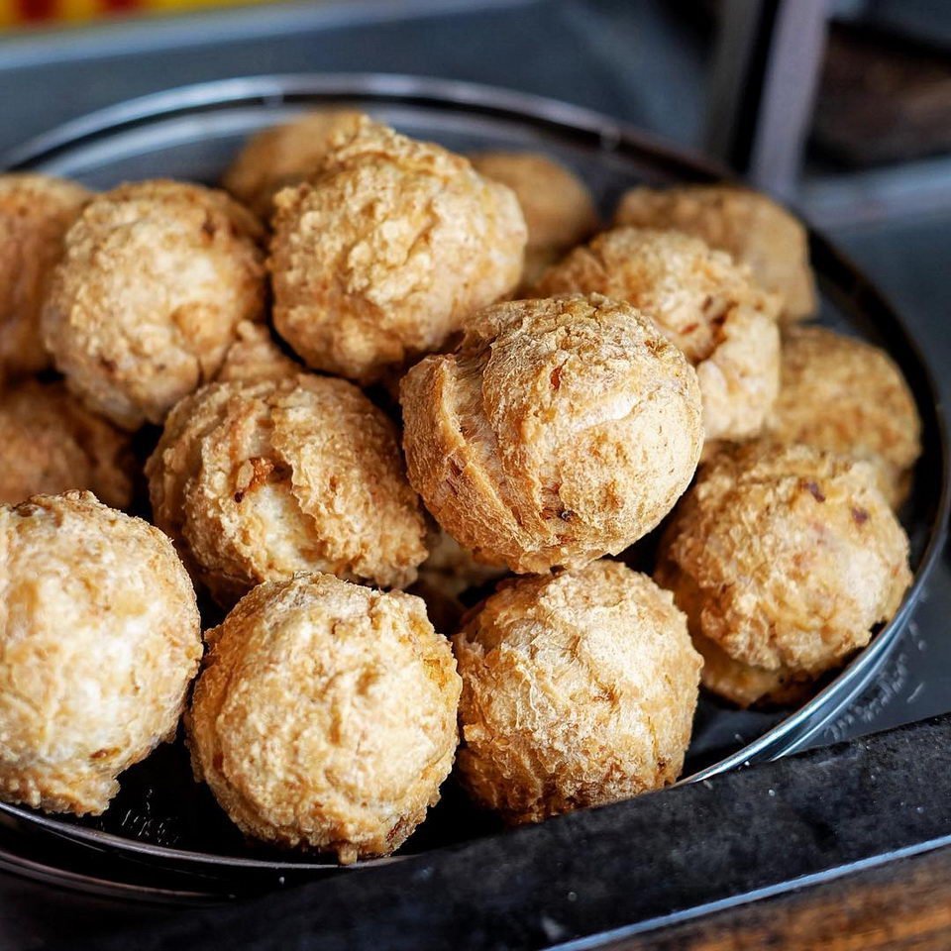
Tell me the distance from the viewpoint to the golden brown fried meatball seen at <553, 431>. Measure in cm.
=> ~26.0 cm
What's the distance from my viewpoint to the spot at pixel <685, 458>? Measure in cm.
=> ~26.6 cm
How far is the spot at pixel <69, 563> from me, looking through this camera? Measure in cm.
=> ~25.5 cm
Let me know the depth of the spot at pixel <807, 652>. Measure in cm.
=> ~28.8 cm
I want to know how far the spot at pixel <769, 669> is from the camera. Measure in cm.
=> ~29.2 cm
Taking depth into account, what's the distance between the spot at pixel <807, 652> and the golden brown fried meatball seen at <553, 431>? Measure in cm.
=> ~6.3 cm
